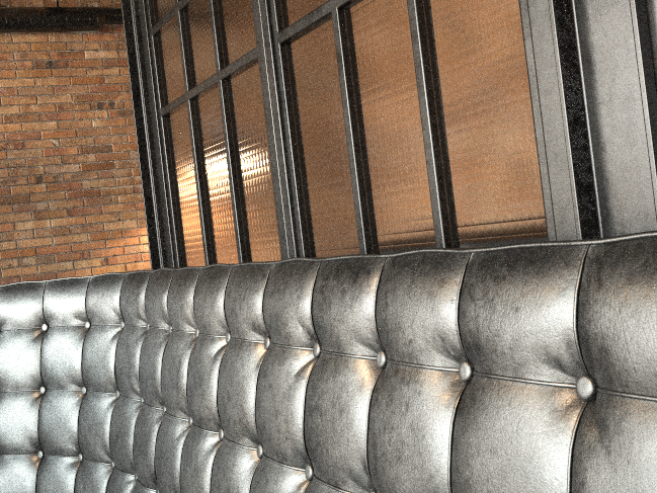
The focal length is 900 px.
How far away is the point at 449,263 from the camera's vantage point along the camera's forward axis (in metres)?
1.02

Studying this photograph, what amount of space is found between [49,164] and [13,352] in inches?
195

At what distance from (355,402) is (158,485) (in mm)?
868

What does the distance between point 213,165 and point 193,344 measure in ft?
3.97

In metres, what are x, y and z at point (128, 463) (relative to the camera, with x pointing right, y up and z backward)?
(-0.47, -0.51, -2.10)

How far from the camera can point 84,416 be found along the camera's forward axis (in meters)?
2.32

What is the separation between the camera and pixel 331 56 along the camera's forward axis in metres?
2.12

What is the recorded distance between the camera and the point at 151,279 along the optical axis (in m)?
2.09

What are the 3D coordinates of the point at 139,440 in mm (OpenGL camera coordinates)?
(-428, -440, -2020)

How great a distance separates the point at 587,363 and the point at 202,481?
3.23 ft

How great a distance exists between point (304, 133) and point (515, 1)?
859 mm

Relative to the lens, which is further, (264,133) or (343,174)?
(264,133)

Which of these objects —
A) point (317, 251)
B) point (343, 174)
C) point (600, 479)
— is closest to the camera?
point (600, 479)

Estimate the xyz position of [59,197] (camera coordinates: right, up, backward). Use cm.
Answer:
(-220, 40, -720)

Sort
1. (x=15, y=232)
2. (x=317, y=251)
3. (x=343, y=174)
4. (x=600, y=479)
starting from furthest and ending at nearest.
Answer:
(x=15, y=232) → (x=317, y=251) → (x=343, y=174) → (x=600, y=479)

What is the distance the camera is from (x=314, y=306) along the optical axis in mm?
1295

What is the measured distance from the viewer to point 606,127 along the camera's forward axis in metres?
1.37

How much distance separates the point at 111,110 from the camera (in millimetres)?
7430

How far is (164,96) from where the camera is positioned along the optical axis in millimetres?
3280

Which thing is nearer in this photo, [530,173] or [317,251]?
[530,173]

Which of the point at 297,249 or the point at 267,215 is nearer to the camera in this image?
the point at 297,249

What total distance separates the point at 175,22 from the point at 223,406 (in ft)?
6.16

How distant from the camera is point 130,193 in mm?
7490
